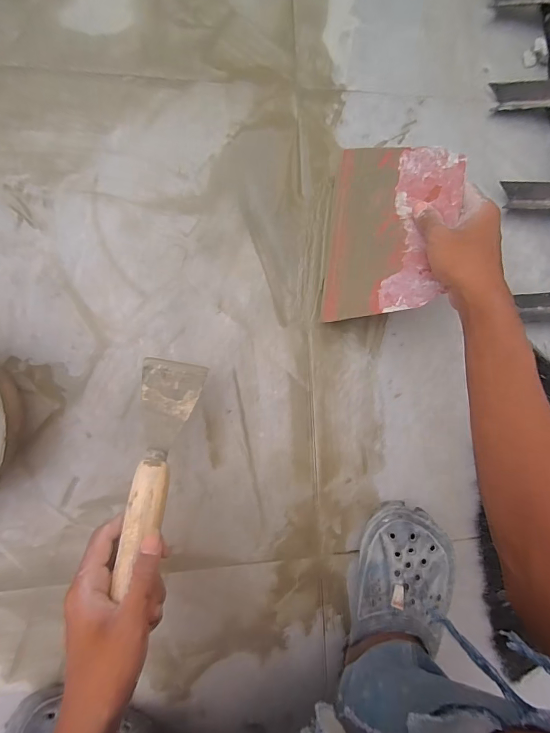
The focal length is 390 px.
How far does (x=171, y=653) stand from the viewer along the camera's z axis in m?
0.44

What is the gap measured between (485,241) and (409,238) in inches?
3.54

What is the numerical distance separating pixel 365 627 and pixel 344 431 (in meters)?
0.21

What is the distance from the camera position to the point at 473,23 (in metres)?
0.54

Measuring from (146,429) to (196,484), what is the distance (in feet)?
0.40

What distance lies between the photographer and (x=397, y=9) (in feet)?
1.74

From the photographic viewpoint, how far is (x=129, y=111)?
0.48 metres

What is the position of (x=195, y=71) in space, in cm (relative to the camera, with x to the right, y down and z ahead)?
(-10.1, -37.6, 49.4)

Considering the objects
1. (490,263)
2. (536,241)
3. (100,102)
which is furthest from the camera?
(536,241)

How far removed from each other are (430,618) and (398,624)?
0.06m

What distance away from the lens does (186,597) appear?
1.492 ft

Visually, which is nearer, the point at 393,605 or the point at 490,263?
the point at 490,263

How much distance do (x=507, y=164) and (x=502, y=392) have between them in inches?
14.93

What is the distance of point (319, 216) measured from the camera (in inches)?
19.54

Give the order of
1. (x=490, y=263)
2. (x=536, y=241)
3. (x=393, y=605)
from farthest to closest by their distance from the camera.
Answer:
(x=536, y=241) > (x=393, y=605) > (x=490, y=263)

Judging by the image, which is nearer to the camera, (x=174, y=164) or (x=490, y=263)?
(x=490, y=263)

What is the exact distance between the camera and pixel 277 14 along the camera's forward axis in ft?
1.68

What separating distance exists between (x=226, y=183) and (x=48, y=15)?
29.2cm

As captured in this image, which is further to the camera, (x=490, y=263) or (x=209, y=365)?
(x=209, y=365)

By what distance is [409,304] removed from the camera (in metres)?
0.41

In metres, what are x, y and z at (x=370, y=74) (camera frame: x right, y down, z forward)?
(0.130, -0.399, 0.523)

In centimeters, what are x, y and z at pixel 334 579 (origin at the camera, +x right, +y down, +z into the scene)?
(7.3, 25.9, 46.8)

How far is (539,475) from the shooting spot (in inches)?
12.00
